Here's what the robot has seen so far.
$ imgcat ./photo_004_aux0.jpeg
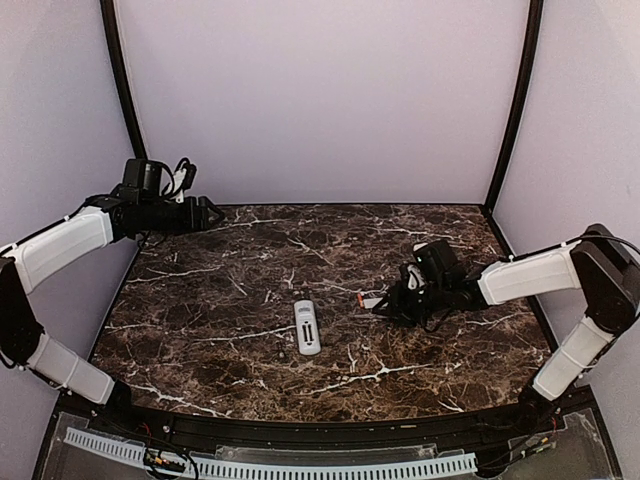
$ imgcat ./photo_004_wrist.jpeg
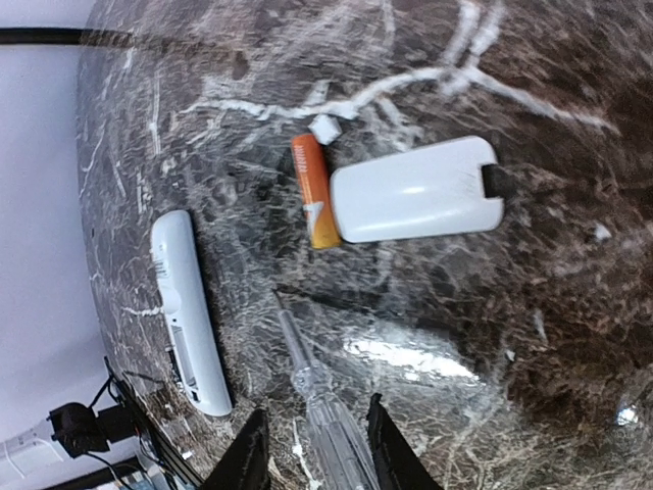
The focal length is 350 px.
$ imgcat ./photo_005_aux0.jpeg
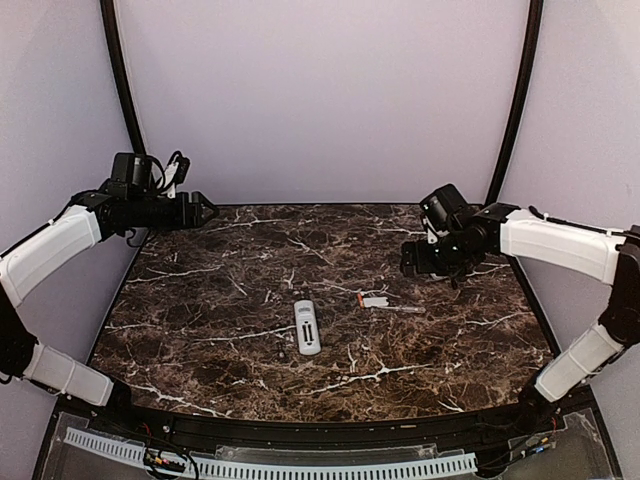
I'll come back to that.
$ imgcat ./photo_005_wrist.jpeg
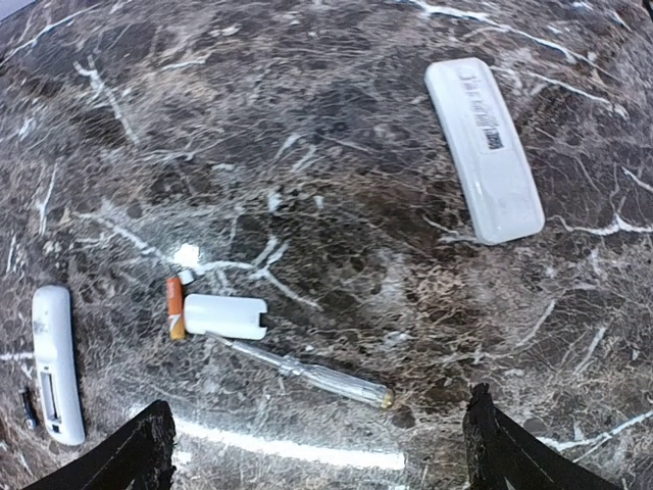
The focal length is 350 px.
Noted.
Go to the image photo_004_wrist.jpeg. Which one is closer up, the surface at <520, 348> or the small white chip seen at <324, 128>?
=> The surface at <520, 348> sits closer.
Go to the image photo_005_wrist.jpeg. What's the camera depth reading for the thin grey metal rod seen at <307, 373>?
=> It's roughly 218 mm from the lens.
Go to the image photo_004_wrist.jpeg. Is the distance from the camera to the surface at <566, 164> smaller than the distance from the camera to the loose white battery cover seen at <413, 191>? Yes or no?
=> Yes.
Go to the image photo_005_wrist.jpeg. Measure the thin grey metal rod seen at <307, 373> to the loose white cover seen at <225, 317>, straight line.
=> I get 65 mm.
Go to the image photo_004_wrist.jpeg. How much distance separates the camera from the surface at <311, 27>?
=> 125 mm, roughly.
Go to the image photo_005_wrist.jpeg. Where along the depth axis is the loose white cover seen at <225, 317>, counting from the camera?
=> Roughly 226 mm.
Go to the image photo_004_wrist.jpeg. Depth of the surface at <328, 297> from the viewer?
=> Maybe 142 mm.
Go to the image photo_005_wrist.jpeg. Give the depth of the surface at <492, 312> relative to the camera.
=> Around 206 mm.
